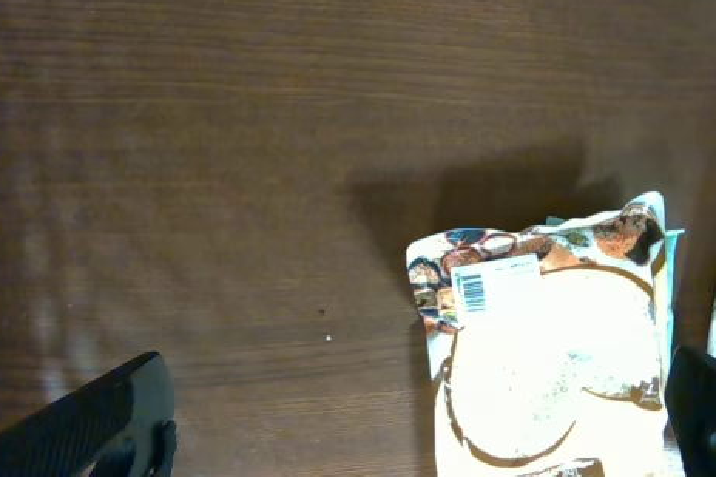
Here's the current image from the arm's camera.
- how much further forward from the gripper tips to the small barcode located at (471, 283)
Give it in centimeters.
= 16.0
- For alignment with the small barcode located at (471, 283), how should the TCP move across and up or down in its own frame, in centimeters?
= 2.8 to the right, 9.0 down
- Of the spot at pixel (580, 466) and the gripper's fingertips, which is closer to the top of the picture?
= the gripper's fingertips
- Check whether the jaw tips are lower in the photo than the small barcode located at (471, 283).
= yes
